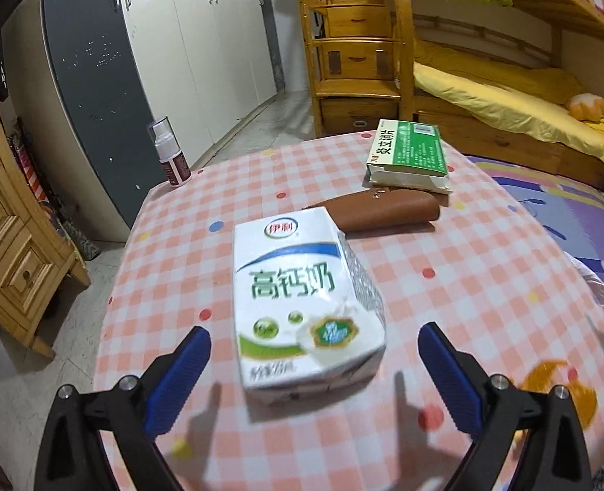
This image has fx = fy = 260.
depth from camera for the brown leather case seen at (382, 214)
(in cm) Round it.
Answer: The camera is 19 centimetres from the brown leather case seen at (382, 214).
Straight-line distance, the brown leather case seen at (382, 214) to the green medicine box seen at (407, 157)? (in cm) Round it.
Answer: Looks like 8 centimetres.
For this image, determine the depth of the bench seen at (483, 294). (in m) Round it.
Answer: I'd say 0.14 metres.
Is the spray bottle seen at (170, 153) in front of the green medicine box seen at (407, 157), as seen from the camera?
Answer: no
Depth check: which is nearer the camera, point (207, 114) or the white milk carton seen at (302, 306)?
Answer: The white milk carton seen at (302, 306) is in front.
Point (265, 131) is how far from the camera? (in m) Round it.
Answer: Around 1.55 metres.
